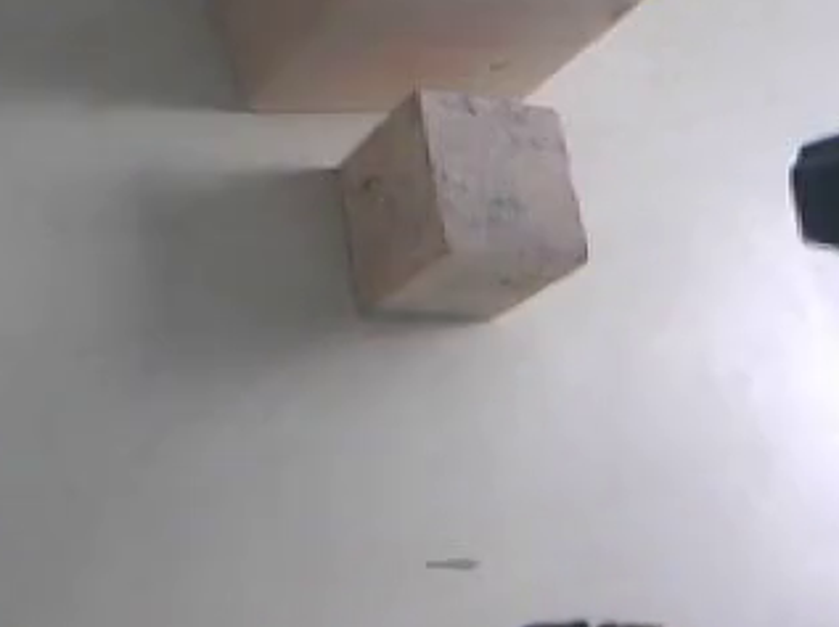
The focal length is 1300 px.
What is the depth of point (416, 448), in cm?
29.9
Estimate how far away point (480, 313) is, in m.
0.310
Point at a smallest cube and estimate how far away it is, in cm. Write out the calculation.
Position in the image: (464, 215)
Edges: (347, 219), (573, 190)
Size in the image = sqrt((573 - 347)^2 + (219 - 190)^2) = 228 px
Physical size ≈ 5.3 cm
Distance = focal length * physical size / size in the image = 1300 * 5.3 / 228 = 30.2 cm
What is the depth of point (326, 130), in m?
0.312
